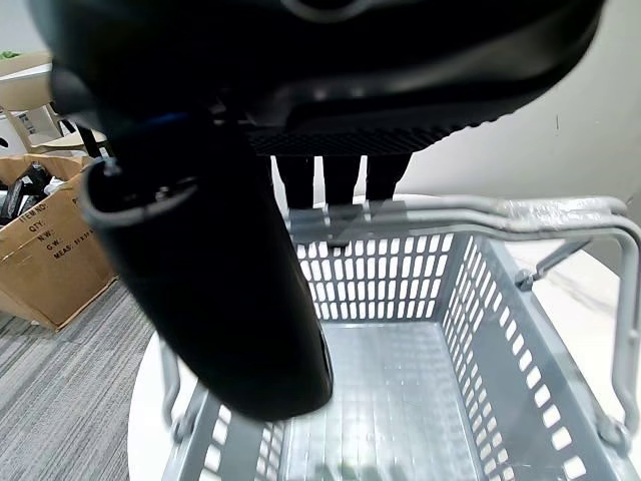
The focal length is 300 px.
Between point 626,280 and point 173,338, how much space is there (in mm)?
200

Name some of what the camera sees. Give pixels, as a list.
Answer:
- folded handles (522, 215)

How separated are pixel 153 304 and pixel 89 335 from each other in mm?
1357

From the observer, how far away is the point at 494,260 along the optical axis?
10.04 inches

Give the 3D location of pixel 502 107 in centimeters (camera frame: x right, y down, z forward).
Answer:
(3.3, -2.6, 5.5)

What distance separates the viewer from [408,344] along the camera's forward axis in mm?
418

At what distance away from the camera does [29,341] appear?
111.2 cm

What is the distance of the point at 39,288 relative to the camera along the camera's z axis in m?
0.96

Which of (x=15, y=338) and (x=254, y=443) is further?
(x=15, y=338)

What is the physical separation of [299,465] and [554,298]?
455mm

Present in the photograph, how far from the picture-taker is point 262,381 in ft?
0.21

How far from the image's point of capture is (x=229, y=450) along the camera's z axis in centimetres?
23.3

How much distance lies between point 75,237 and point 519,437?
128.3cm

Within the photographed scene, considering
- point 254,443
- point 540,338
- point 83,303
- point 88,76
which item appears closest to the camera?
point 88,76

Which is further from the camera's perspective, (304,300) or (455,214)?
(455,214)

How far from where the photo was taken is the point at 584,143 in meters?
0.60

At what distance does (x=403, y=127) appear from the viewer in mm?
62

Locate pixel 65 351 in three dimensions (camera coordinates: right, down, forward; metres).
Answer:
(-0.896, 0.352, 1.055)
